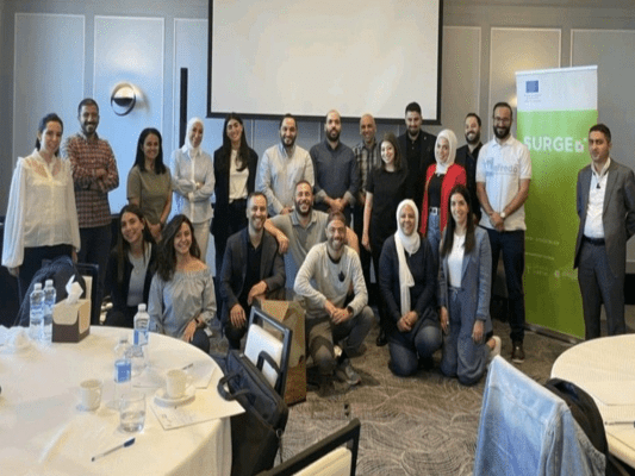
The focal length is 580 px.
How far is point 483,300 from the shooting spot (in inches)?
144

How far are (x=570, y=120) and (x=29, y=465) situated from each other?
442 cm

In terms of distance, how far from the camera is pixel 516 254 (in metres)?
4.34

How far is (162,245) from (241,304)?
76cm

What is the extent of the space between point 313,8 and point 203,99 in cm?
142

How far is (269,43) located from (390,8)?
1220 millimetres

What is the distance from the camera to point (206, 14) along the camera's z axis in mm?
5872

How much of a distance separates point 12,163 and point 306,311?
12.8ft

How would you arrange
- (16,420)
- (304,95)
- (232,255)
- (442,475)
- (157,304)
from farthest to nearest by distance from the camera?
(304,95) → (232,255) → (157,304) → (442,475) → (16,420)

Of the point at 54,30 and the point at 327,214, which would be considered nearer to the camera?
the point at 327,214

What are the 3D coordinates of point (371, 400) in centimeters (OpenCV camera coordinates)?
(31, 93, 336)

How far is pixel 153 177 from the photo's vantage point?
4315mm

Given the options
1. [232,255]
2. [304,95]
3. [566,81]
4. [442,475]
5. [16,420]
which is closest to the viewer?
[16,420]

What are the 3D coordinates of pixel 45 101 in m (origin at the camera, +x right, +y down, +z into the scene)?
(-2.70, -1.36, 5.84)

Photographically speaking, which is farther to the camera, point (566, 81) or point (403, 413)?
point (566, 81)

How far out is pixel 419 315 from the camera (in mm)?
3794

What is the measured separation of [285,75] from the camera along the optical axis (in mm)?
5719

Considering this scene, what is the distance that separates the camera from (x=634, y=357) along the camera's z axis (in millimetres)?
2067

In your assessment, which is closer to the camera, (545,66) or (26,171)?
(26,171)

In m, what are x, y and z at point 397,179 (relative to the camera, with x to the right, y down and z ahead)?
(0.61, -0.45, 4.44)

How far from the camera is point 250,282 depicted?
373 centimetres

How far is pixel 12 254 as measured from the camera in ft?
10.8

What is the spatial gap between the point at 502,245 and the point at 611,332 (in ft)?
3.13
